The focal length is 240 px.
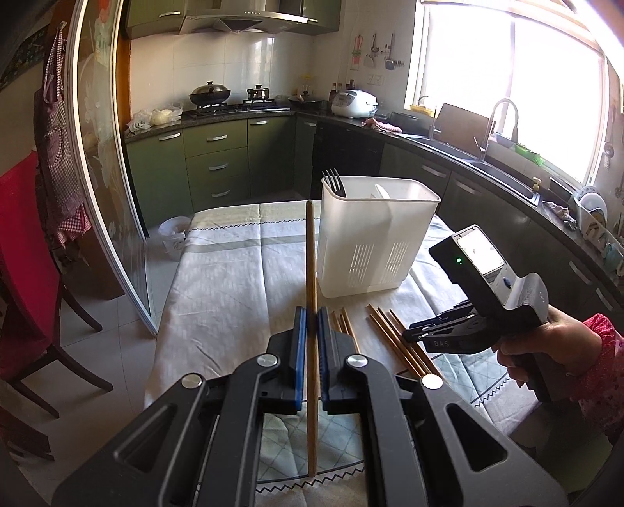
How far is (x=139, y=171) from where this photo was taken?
4.010ft

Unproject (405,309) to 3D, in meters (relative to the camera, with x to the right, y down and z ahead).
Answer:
(0.139, 0.079, 0.327)

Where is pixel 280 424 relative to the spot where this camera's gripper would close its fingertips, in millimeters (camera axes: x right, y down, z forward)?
(-30, 135, 66)

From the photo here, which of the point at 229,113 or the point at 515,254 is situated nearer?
the point at 515,254

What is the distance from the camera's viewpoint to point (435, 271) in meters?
0.397

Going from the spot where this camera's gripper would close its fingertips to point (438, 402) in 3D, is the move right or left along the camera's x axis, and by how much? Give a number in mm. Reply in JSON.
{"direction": "right", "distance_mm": 38}

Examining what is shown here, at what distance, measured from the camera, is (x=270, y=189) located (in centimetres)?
194.0

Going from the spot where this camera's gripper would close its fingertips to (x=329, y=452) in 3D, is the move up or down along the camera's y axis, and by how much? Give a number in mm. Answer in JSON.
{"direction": "down", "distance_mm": 158}

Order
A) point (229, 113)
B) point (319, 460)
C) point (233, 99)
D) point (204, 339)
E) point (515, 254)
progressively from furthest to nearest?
point (233, 99), point (229, 113), point (515, 254), point (204, 339), point (319, 460)

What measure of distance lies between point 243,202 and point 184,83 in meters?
1.211

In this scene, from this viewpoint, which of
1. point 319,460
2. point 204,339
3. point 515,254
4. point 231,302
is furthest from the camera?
point 515,254

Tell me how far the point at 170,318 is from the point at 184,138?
1474 mm

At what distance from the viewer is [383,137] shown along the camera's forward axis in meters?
1.084

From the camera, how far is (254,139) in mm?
1587

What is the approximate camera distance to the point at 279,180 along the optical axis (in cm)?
193.4

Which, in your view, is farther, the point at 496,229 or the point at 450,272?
the point at 496,229

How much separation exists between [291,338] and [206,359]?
210 mm

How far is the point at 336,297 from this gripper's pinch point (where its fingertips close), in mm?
212

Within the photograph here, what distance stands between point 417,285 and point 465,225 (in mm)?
730

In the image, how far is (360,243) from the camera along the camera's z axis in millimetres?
276

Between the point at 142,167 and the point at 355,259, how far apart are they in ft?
5.253

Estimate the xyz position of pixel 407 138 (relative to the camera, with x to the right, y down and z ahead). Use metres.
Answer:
(0.510, -0.613, 1.074)

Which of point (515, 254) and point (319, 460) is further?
point (515, 254)

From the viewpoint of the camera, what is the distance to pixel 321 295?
338 mm

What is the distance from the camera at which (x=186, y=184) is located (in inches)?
59.01

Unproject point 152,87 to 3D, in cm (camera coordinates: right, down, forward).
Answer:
(-127.2, -135.4, 126.0)

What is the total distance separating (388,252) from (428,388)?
0.248 metres
